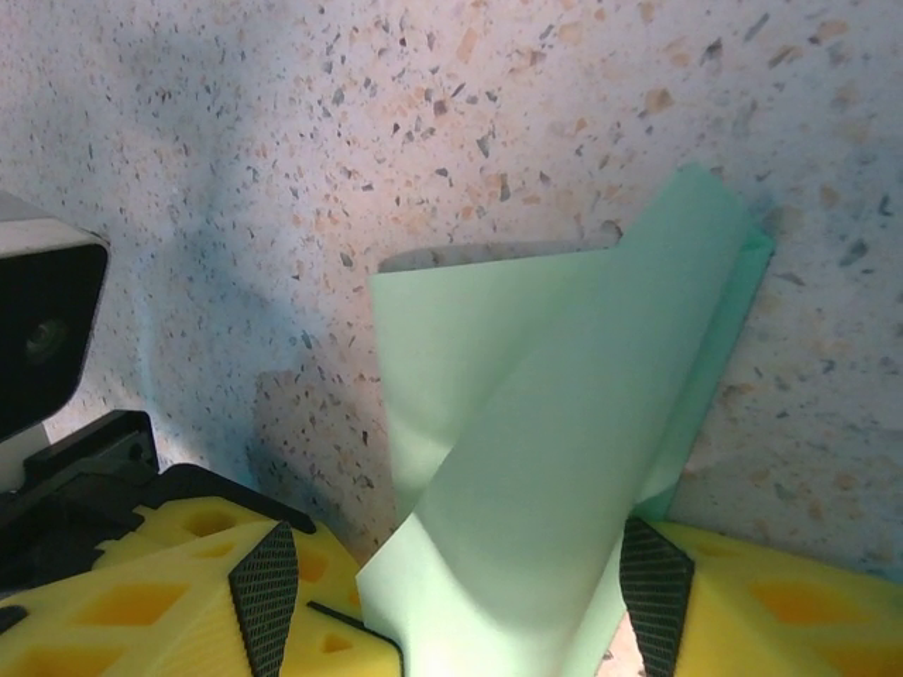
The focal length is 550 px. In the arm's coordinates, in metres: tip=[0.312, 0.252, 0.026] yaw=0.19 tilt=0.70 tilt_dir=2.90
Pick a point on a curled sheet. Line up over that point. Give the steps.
Curled sheet: pixel (550, 381)
Where the gripper would land: (503, 519)
Gap right in the image ~ 0.009 m
Gap up in the image ~ 0.028 m
Image right, in the arm's axes = (cos(yaw), sin(yaw)) = (cos(0.19), sin(0.19)) = (0.982, 0.189)
Image up, in the arm's axes = (-sin(yaw), cos(yaw)) = (-0.189, 0.982)
Move = gap right * image right + gap up * image up = 0.009 * (0.982, 0.189) + 0.028 * (-0.189, 0.982) = (0.004, 0.029) m
Goal = tip + move = (0.312, 0.252) + (0.004, 0.029) = (0.316, 0.281) m
Distance to move = sqrt(0.004**2 + 0.029**2) = 0.029 m
Lined up before the move (within 0.02 m)? 0.029 >= 0.02, so no
